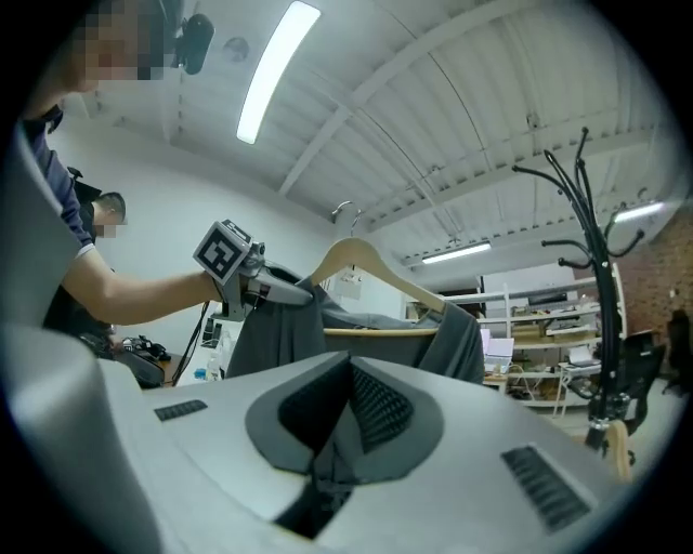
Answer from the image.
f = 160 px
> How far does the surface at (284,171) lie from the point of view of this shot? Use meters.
About 1.768 m
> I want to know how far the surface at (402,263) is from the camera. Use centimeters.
About 355.2 cm
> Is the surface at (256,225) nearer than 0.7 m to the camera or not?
No
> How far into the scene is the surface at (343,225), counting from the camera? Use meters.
About 2.313 m
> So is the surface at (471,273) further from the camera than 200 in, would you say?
No
